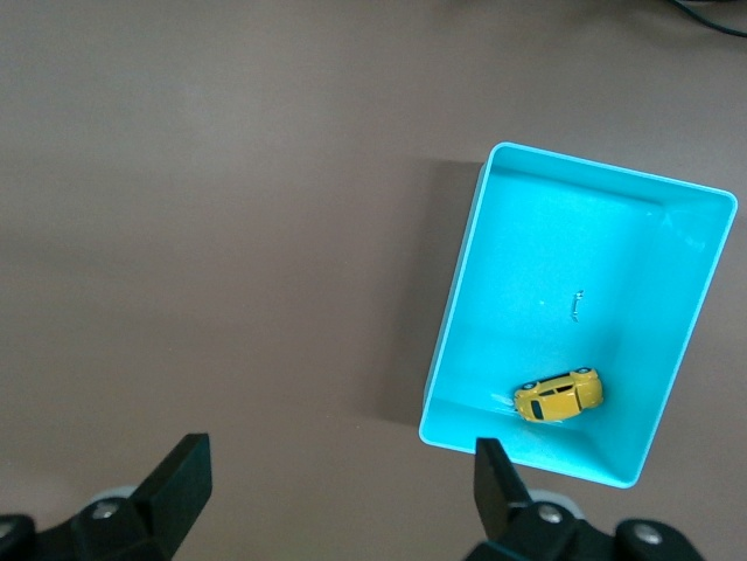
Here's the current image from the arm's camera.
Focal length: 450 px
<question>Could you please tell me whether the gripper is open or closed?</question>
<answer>It is open.</answer>
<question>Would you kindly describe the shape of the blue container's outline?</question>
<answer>The blue container is rectangular with rounded corners.</answer>
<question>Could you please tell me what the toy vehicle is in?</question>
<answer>The blue container.</answer>
<question>Sideways move to line up with the car at (560,395), please. Measure in centimeters. A rough figure will do.</question>
<answer>24 centimetres right</answer>
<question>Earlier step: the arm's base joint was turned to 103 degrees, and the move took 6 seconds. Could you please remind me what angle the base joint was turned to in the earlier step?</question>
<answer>The base joint was turned to 103 degrees.</answer>
<question>How far is the car at (560,395) beyond where the jaws currently end, along the gripper axis, in centimeters? A rough figure will do.</question>
<answer>about 36 centimetres</answer>
